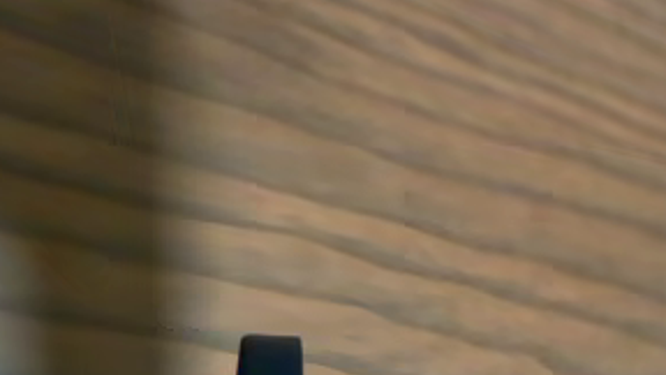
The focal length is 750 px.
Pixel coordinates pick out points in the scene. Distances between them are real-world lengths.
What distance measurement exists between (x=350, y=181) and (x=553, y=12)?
6.8 cm

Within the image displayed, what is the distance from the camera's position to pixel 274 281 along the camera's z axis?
0.158 m

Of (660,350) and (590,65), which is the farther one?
(660,350)

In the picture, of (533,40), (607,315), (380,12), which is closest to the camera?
(380,12)

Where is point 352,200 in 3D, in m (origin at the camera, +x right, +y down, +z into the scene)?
(0.004, 0.003, 0.166)

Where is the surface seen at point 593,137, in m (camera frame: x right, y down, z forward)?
(0.068, -0.013, 0.208)

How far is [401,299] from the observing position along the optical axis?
181mm

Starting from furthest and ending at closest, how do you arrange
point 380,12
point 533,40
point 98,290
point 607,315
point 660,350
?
point 660,350, point 607,315, point 533,40, point 380,12, point 98,290

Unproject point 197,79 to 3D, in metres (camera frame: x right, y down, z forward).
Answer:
(-0.025, -0.020, 0.140)

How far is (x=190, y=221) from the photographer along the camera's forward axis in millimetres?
145

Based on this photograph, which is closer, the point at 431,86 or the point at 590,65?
the point at 431,86

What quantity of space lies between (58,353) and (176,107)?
0.051 m

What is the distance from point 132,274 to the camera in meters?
0.140

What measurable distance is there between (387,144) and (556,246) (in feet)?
0.224

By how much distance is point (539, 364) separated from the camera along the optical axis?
216 millimetres

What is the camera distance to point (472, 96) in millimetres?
180

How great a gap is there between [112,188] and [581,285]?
0.142m

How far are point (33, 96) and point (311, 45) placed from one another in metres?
0.055

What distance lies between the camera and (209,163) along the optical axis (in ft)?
0.474

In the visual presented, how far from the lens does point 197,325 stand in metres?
0.150

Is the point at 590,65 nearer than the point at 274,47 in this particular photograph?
No

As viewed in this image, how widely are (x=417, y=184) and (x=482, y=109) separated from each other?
24mm

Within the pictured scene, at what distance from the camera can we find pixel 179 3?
0.135 m
